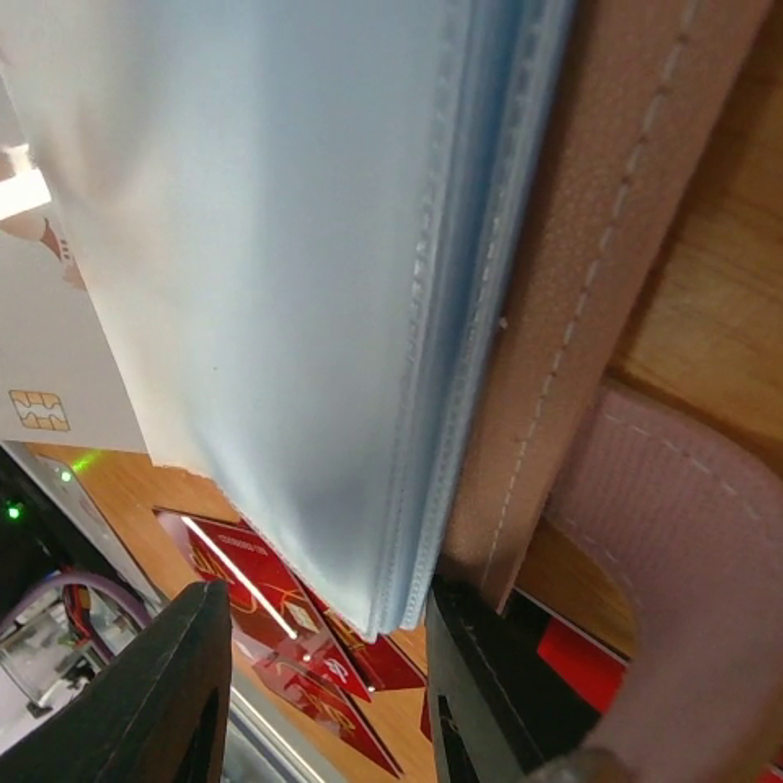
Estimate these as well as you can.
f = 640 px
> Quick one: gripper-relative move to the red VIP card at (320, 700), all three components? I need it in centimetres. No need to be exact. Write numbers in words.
Left by zero centimetres, down by eleven centimetres, forward by seven centimetres
